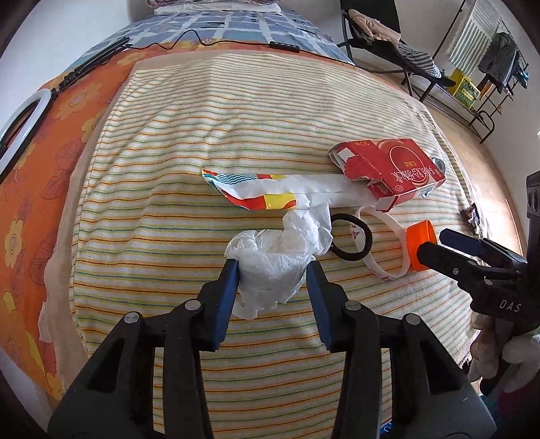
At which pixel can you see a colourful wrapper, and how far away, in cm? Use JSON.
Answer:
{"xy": [256, 192], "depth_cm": 14.3}

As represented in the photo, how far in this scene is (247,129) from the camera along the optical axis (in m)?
0.189

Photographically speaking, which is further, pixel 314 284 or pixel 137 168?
pixel 137 168

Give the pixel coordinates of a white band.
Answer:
(388, 249)

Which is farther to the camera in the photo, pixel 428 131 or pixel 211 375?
pixel 428 131

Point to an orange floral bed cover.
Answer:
(33, 188)

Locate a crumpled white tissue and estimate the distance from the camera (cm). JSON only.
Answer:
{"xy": [273, 260], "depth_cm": 11.1}

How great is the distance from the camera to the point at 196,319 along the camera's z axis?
6.9 centimetres

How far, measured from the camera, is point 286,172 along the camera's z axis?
0.582ft

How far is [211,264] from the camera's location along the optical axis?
135 mm

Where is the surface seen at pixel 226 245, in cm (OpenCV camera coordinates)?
(-3.0, 1.8, 14.2)

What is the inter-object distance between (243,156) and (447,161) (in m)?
0.380

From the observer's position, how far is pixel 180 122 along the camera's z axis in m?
0.178

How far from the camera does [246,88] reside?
0.713 ft

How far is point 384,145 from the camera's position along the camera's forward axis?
0.191m

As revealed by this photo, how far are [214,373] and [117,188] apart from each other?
0.161 m

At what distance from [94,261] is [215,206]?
107mm

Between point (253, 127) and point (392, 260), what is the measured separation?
18.2 centimetres

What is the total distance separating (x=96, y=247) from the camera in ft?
0.382

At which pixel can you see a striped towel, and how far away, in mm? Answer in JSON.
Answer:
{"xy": [236, 141], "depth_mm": 180}

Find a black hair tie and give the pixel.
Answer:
(351, 241)

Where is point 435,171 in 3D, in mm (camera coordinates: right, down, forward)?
(202, -57, 191)

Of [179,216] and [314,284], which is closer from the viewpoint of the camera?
[314,284]
